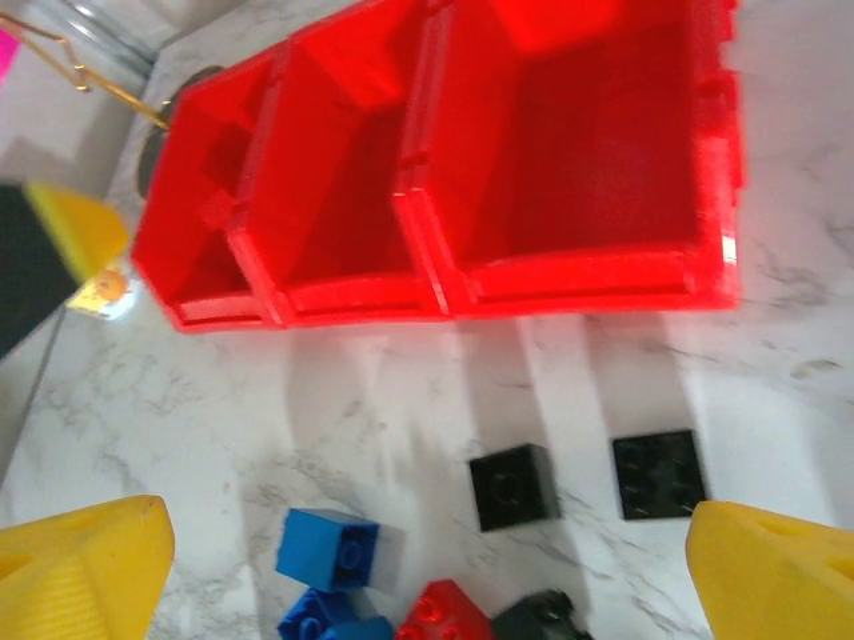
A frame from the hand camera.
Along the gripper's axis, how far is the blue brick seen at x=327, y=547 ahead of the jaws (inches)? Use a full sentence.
The remaining forward travel before the fingers are even with the blue brick seen at x=327, y=547 is 4.5 in.
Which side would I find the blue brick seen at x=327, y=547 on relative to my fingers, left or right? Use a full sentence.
To grasp the blue brick seen at x=327, y=547, the jaws have to slide left.
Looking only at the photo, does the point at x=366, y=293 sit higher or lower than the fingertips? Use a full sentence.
In the photo, the point at x=366, y=293 appears higher than the fingertips.
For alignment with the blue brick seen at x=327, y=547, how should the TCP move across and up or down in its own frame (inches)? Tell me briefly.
Go 2.0 in left and 5.2 in down.
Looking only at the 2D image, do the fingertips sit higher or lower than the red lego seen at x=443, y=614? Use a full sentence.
In the 2D image, the fingertips appear higher than the red lego seen at x=443, y=614.
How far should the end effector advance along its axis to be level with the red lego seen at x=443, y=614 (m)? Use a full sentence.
Along where the gripper points, the separation between its tips and the red lego seen at x=443, y=614 is 0.082 m.
